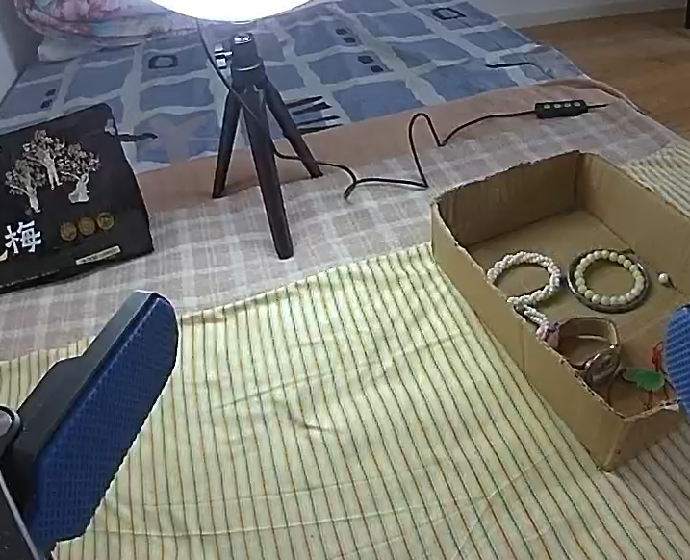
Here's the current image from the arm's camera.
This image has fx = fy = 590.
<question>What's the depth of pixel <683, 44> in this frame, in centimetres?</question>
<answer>162.4 centimetres</answer>
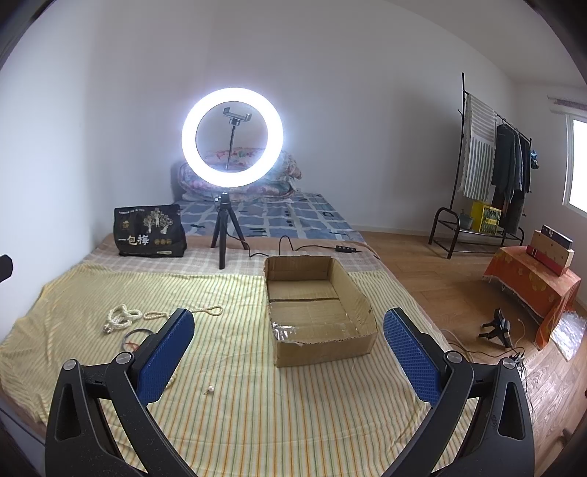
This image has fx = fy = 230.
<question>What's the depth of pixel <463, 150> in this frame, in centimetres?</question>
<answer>136.8 centimetres</answer>
